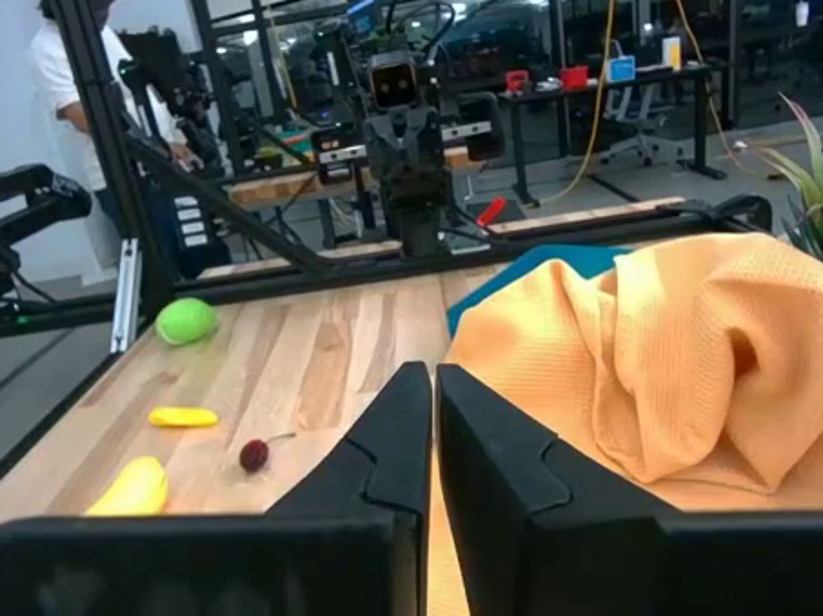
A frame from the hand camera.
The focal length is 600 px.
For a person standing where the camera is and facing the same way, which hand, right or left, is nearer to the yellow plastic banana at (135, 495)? Left
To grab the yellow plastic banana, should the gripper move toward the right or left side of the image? Left
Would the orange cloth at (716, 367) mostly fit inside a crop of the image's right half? Yes
